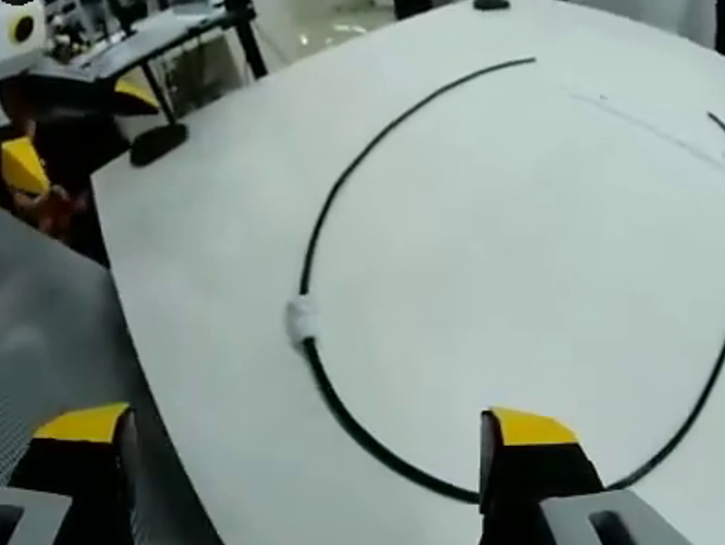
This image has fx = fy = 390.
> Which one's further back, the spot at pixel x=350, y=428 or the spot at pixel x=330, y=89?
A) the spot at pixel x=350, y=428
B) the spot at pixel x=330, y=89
B
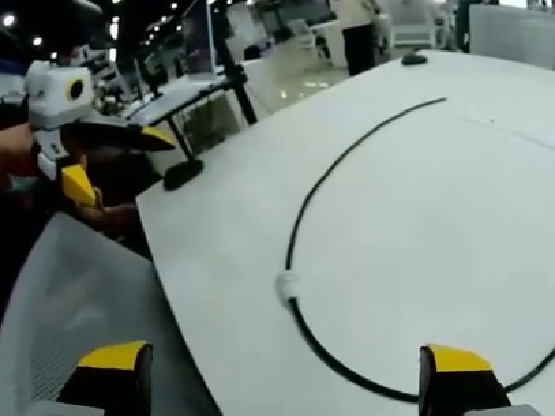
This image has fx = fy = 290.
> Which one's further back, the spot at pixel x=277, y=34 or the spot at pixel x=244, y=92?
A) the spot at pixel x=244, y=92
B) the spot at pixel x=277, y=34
B
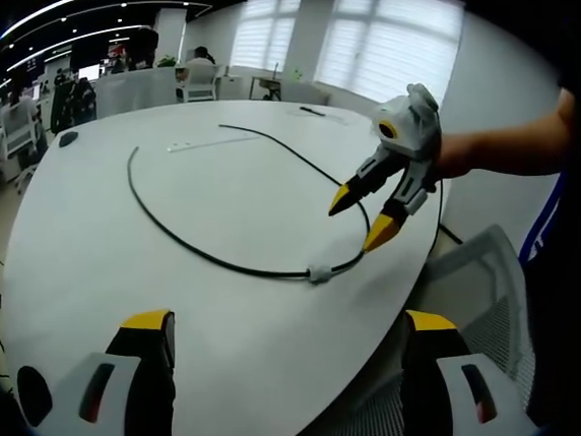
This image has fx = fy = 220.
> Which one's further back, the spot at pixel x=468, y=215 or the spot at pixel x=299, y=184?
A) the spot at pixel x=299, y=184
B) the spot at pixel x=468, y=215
B
